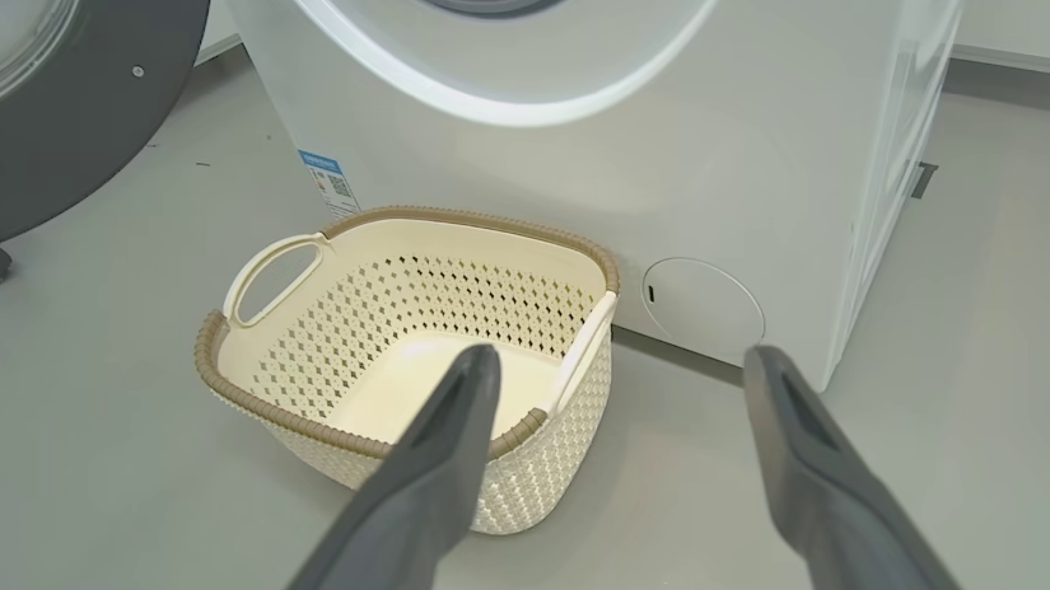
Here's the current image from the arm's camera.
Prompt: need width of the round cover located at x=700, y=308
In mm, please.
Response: 110 mm

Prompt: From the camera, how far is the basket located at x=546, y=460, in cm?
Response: 42.4 cm

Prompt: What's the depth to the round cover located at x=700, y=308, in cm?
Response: 53.1 cm

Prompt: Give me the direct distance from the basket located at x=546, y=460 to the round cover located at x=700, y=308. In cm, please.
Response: 19.5 cm

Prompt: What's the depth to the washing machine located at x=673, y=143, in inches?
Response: 16.9 in

